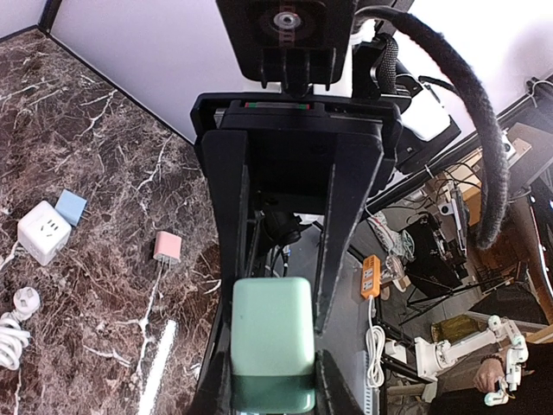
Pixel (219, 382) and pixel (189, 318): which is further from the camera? Pixel (189, 318).
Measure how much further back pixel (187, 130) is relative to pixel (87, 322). 38.8 centimeters.
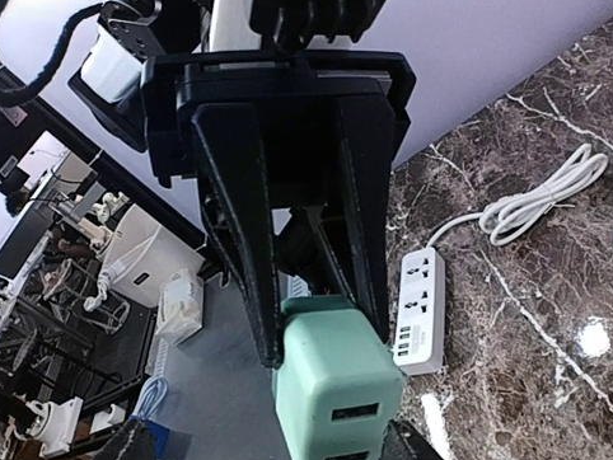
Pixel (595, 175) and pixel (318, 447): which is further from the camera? Pixel (595, 175).
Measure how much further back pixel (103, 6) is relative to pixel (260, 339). 10.2 centimeters.
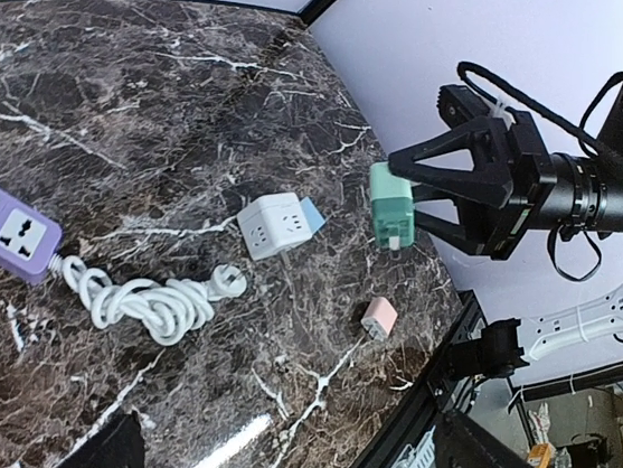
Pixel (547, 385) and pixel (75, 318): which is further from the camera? Pixel (547, 385).
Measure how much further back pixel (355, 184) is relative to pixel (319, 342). 17.5 centimeters.
